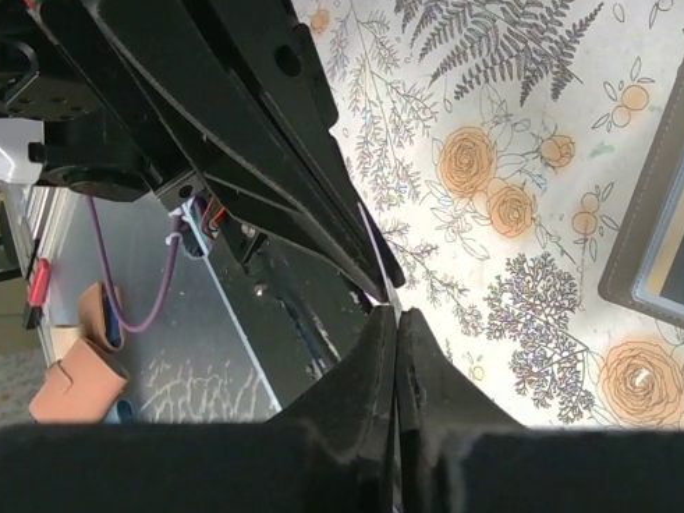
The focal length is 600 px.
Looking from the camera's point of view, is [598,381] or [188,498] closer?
[188,498]

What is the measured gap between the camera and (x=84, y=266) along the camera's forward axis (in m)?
0.80

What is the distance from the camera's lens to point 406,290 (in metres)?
0.37

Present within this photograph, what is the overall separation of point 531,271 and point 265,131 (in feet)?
0.57

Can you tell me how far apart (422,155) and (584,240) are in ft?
0.38

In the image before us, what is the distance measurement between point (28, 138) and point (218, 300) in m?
0.20

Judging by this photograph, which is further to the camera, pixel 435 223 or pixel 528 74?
pixel 435 223

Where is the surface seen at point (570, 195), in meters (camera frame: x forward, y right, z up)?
(0.283, 0.111, 0.029)

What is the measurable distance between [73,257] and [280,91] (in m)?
0.74

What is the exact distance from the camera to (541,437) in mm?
32

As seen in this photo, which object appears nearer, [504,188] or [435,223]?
[504,188]

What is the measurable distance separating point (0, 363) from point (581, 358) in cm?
239.5

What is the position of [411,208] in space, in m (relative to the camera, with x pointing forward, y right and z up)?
(0.363, 0.043, 0.029)

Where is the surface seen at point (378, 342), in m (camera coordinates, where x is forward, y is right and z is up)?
(0.112, 0.007, -0.016)

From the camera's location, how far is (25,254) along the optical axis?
3.422ft

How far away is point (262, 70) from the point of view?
181mm

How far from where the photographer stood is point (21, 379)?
2.25 meters

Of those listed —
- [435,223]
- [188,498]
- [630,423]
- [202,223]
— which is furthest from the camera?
[202,223]

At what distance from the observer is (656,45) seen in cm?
24.9

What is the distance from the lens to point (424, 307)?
0.36 meters

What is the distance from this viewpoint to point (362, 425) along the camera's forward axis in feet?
0.25

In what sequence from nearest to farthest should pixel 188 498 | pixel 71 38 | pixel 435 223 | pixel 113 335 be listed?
pixel 188 498 < pixel 71 38 < pixel 435 223 < pixel 113 335

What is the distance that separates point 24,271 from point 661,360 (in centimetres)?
104.2
